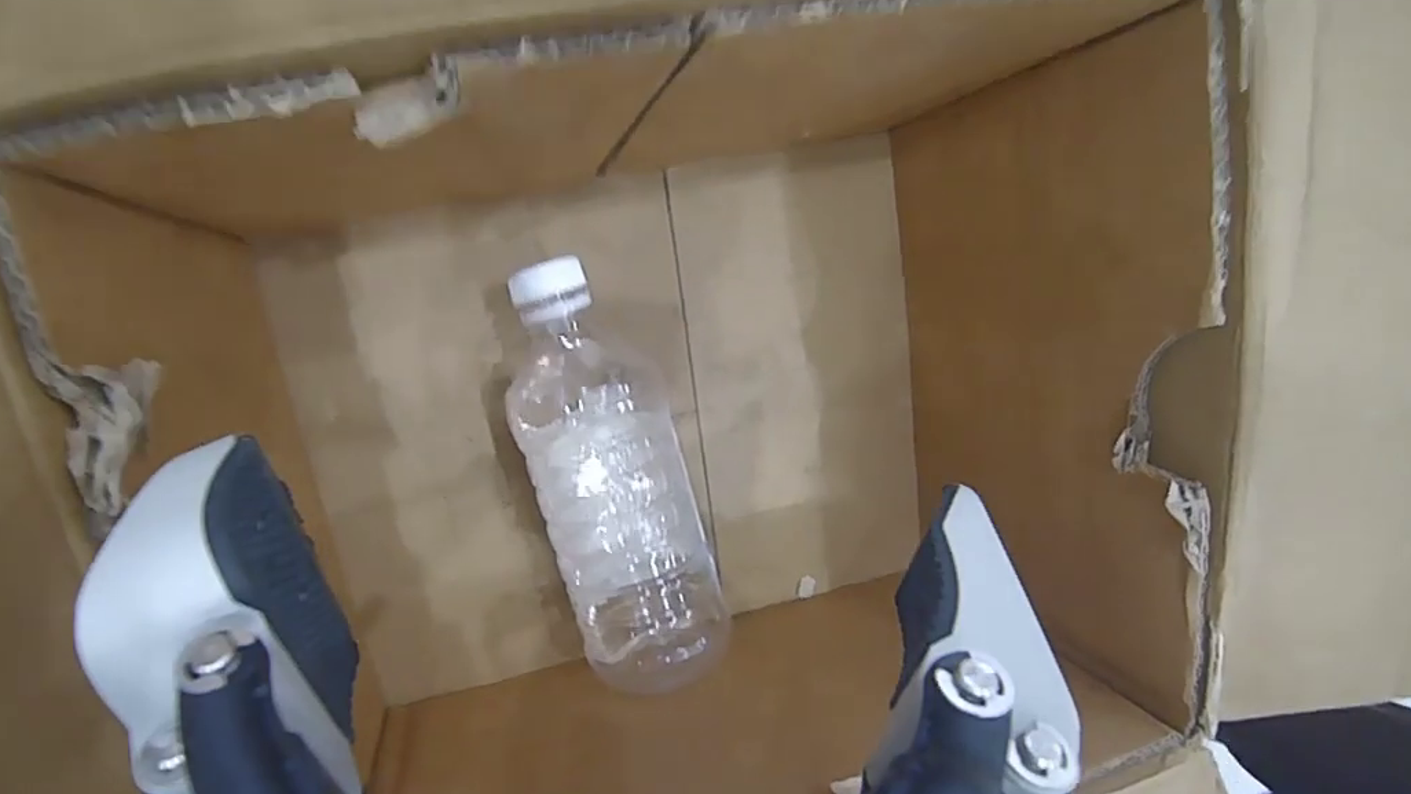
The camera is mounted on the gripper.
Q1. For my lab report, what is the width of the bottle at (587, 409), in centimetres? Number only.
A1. 6.3

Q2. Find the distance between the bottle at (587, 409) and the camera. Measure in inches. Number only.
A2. 10.7

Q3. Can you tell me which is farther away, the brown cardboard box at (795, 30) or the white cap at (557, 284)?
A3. white cap

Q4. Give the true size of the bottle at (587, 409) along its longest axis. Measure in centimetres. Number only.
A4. 18.6

